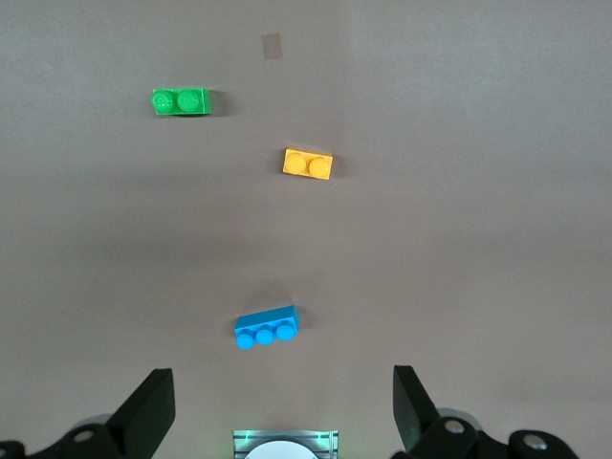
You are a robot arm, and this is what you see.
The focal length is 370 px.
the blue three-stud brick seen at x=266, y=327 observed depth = 57.0 cm
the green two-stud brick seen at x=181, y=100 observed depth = 45.1 cm
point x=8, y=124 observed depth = 50.9 cm
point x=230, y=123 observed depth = 51.2 cm
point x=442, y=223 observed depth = 55.7 cm
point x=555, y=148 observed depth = 52.2 cm
